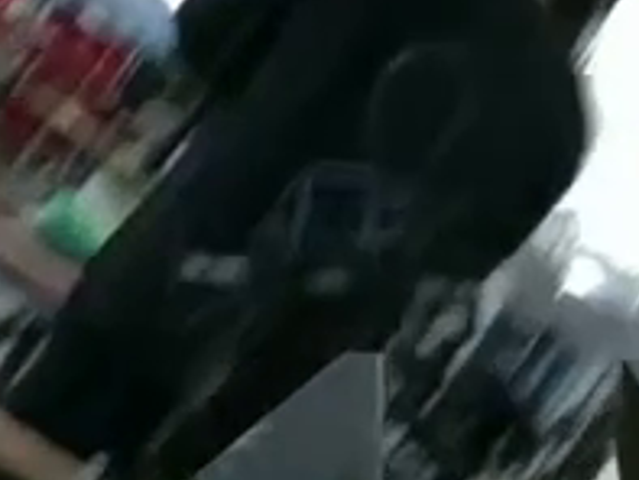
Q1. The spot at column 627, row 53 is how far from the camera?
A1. 4597 mm

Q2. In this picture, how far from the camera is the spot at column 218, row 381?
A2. 780 mm

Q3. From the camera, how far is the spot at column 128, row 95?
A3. 5474 mm

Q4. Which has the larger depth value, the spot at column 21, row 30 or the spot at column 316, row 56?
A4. The spot at column 21, row 30

